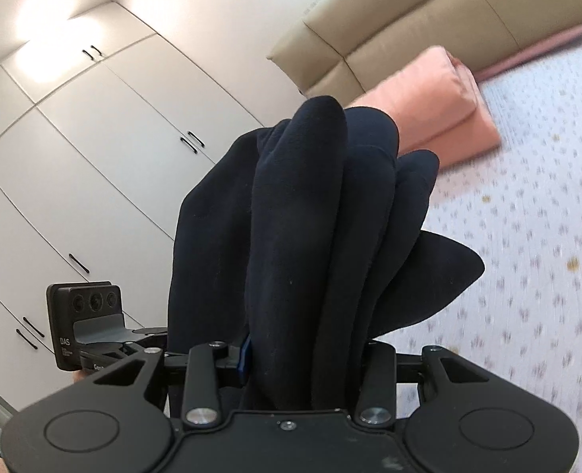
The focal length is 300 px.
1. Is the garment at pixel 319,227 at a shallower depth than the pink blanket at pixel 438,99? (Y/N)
Y
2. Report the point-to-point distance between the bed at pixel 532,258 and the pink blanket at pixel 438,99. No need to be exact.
approx. 35 cm
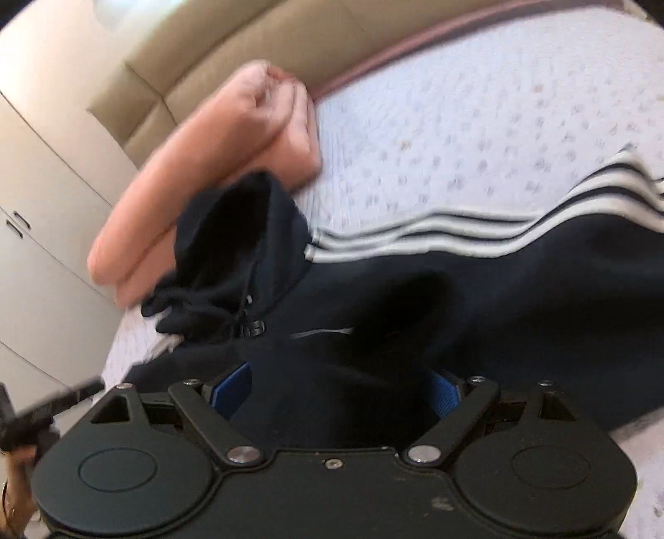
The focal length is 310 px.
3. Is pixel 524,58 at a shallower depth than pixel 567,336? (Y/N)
N
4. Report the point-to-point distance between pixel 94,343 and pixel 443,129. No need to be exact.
approx. 153 cm
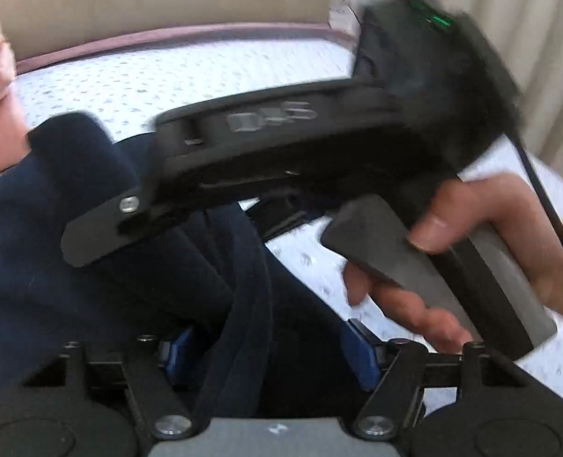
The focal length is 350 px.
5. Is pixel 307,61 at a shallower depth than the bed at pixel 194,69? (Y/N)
N
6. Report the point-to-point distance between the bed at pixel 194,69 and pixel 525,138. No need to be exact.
approx. 121 cm
